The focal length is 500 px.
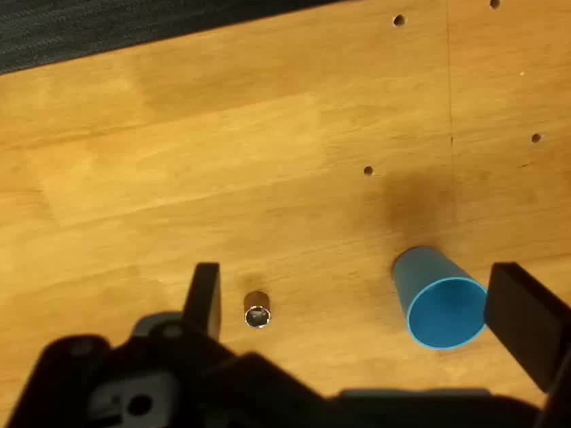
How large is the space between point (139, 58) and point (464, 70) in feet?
0.944

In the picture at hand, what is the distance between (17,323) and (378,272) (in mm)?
391

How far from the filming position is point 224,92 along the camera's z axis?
447 mm

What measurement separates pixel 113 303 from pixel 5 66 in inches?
35.93

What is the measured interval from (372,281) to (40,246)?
1.122 feet

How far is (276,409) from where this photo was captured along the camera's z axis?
0.082 meters

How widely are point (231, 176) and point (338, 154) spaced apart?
10.4 centimetres

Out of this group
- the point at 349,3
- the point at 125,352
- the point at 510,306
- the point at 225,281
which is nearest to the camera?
the point at 125,352

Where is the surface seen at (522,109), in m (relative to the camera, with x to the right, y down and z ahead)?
(0.219, -0.097, 0.473)

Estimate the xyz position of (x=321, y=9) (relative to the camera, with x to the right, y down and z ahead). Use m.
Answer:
(0.030, -0.173, 0.429)

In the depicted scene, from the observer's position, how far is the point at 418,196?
1.638 ft

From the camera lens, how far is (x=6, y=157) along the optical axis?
45.3 centimetres

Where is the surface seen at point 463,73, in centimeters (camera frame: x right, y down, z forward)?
(15.9, -12.6, 45.7)

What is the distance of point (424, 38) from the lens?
1.451ft

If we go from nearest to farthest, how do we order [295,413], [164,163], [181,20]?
1. [295,413]
2. [164,163]
3. [181,20]

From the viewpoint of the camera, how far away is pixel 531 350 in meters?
0.138

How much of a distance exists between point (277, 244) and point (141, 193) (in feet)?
0.470

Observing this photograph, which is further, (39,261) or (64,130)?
(39,261)

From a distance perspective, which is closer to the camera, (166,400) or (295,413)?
(295,413)

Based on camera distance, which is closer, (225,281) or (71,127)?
(71,127)

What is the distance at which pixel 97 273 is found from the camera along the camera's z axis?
1.661 ft

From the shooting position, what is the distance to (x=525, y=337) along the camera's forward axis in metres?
0.141

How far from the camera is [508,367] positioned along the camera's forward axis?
0.593 meters
